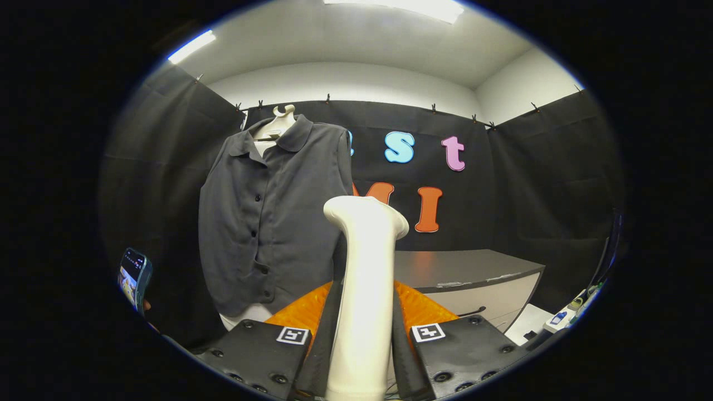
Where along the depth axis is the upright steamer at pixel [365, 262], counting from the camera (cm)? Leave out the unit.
12.1

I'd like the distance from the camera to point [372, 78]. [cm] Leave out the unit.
148.1

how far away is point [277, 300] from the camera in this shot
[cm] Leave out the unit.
36.3

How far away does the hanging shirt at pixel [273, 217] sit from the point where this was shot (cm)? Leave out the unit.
40.2

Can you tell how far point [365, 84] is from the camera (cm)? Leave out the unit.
146.4

